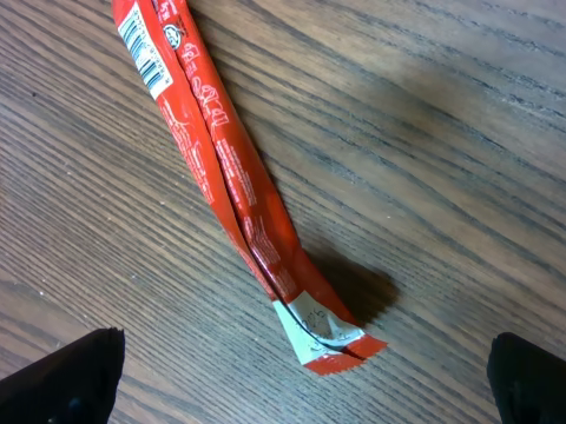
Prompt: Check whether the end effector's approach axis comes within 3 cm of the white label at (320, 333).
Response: yes

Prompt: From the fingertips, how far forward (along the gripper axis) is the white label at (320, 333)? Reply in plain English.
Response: Roughly 2.1 cm.

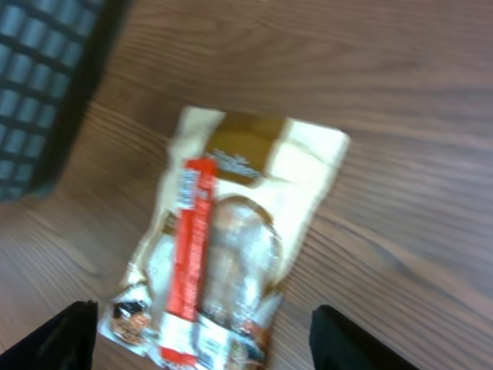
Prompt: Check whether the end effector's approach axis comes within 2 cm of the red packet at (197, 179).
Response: no

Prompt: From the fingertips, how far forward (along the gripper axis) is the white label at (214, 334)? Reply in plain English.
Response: Roughly 11.8 cm.

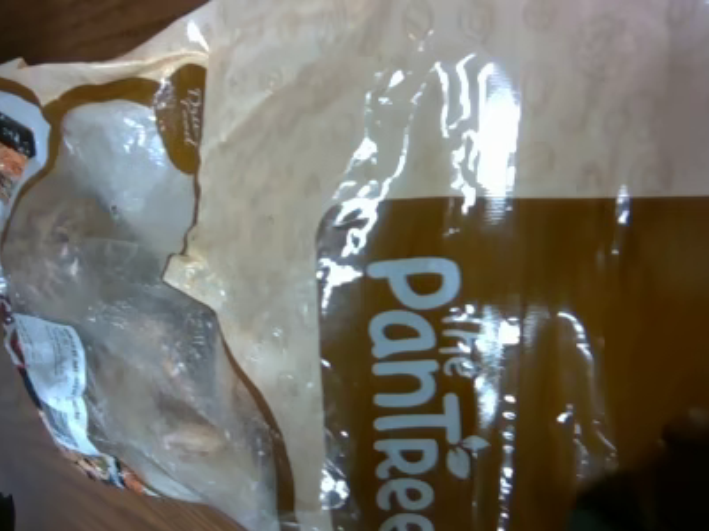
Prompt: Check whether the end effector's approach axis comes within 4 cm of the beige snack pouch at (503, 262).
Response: no

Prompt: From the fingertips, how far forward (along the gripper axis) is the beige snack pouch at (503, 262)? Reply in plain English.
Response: Roughly 1.0 cm.

